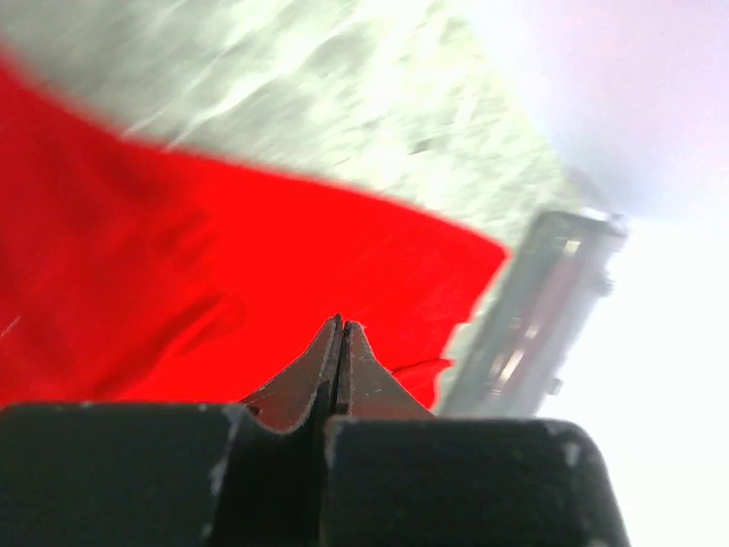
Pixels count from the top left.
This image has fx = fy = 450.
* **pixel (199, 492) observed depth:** 0.030 m
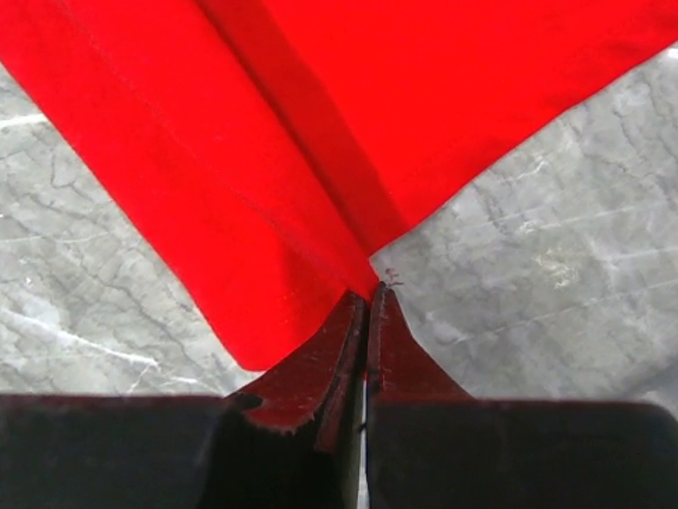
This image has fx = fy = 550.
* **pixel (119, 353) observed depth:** 0.191 m
